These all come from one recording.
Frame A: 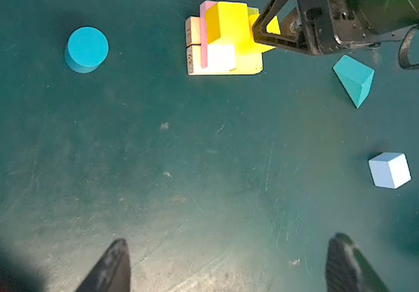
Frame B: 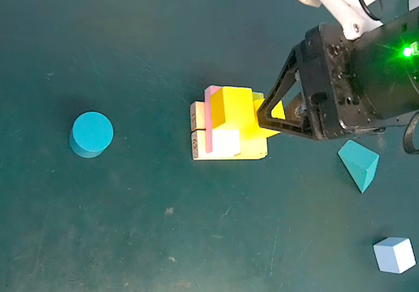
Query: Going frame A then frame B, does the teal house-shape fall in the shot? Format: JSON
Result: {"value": "yes"}
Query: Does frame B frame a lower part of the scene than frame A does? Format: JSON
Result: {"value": "no"}
